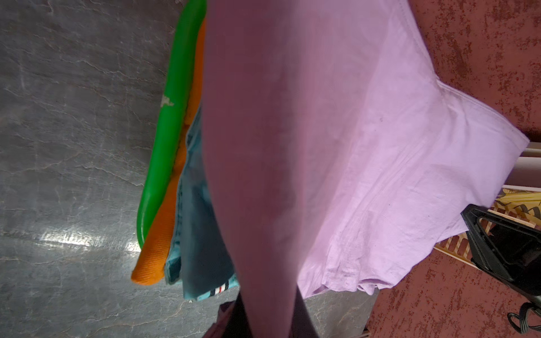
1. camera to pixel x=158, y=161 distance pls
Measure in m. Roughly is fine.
0.15 metres
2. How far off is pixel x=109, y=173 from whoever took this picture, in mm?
216 millimetres
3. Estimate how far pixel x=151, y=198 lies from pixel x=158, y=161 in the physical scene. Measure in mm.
29 millimetres
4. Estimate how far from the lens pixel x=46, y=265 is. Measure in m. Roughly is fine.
0.20 metres
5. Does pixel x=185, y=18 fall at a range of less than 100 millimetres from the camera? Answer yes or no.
no
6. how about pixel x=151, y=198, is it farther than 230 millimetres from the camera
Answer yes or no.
no
